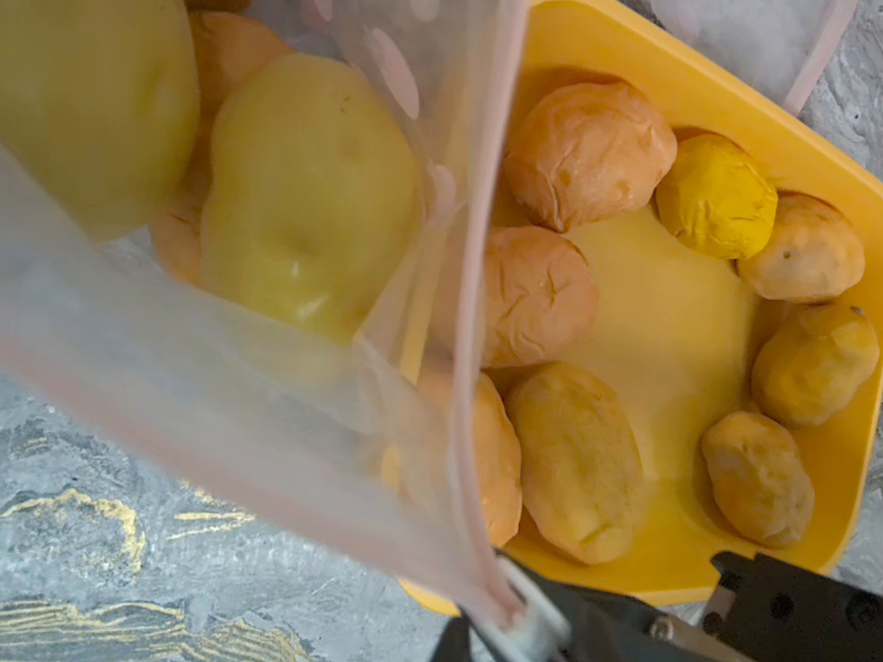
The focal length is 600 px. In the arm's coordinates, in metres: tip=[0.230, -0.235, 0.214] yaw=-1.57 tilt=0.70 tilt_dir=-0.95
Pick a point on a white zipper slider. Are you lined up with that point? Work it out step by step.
White zipper slider: pixel (532, 619)
Going straight down, the gripper lands at: (511, 622)
Gap right in the image ≈ 0.004 m
Gap up in the image ≈ 0.000 m
Image right, in the arm's axes = (cos(yaw), sin(yaw)) = (cos(-1.57), sin(-1.57)) = (0.001, -1.000)
Image up, in the arm's axes = (-sin(yaw), cos(yaw)) = (1.000, 0.001)
Move = gap right * image right + gap up * image up = 0.004 * (0.001, -1.000) + 0.000 * (1.000, 0.001) = (0.000, -0.004) m
Target = tip + move = (0.230, -0.235) + (0.000, -0.004) = (0.230, -0.239) m
Length of the move = sqrt(0.000^2 + (-0.004)^2) = 0.004 m
Lined up (within 0.02 m)? 0.004 < 0.02, so yes
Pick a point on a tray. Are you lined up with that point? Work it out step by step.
Tray: pixel (882, 318)
Going straight down, the gripper lands at: (511, 622)
Gap right in the image ≈ 0.375 m
Gap up in the image ≈ 0.007 m
Image right, in the arm's axes = (cos(yaw), sin(yaw)) = (cos(-1.57), sin(-1.57)) = (0.001, -1.000)
Image up, in the arm's axes = (-sin(yaw), cos(yaw)) = (1.000, 0.001)
Move = gap right * image right + gap up * image up = 0.375 * (0.001, -1.000) + 0.007 * (1.000, 0.001) = (0.007, -0.375) m
Target = tip + move = (0.230, -0.235) + (0.007, -0.375) = (0.237, -0.610) m
Length of the move = sqrt(0.007^2 + (-0.375)^2) = 0.375 m
Lined up (within 0.02 m)? 0.375 >= 0.02, so no
